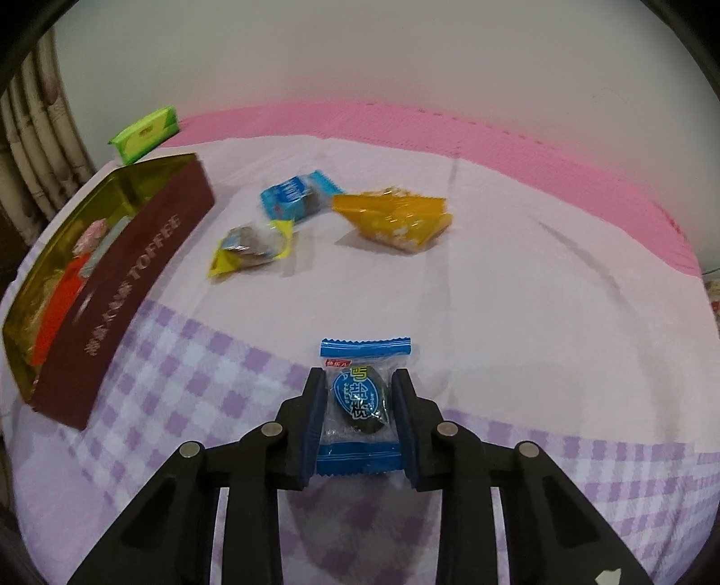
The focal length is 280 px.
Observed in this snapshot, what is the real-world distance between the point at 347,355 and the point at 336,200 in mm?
89

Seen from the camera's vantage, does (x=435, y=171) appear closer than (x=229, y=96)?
Yes

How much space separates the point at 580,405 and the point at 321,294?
0.165 metres

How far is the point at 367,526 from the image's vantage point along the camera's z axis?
91 millimetres

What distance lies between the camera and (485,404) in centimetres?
11.9

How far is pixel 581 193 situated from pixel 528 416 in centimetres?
29.4

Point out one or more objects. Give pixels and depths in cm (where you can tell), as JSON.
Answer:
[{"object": "yellow-edged candy", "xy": [250, 248], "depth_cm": 15.6}, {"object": "pink mat", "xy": [495, 131], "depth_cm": 29.9}, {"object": "blue-and-clear wrapped candy", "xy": [359, 401]}, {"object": "brown toffee tin", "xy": [135, 270], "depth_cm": 14.4}, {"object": "orange-yellow packet", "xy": [396, 218], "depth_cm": 15.5}, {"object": "blue packet", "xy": [295, 196], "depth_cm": 17.9}]

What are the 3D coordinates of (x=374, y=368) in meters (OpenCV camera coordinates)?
(0.007, 0.026, 0.115)

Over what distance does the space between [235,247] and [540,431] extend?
0.650 ft

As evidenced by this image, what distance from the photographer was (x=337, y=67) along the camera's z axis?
30.2 cm

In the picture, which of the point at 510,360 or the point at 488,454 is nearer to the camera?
the point at 488,454

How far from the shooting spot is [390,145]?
0.265 m

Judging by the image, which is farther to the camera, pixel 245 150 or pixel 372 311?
pixel 245 150

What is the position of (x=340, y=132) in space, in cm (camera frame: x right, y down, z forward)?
(-2.1, -20.7, 28.4)

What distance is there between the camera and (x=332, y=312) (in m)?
0.150

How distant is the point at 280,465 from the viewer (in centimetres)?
6.6

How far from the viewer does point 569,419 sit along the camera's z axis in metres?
0.109

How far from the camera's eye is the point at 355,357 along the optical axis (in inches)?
4.91
